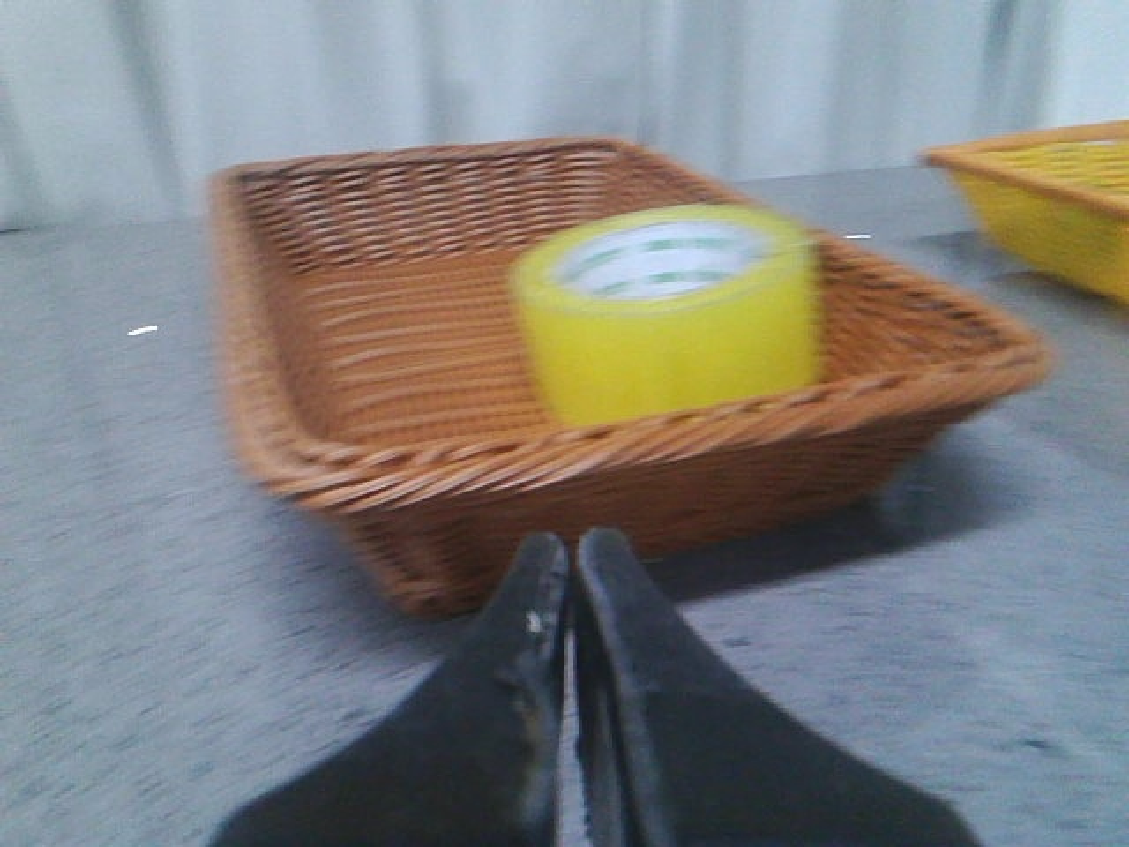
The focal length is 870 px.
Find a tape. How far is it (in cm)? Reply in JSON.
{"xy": [680, 307], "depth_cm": 27.8}
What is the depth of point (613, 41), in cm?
62.1
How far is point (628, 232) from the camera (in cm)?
35.7
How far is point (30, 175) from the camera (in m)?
0.554
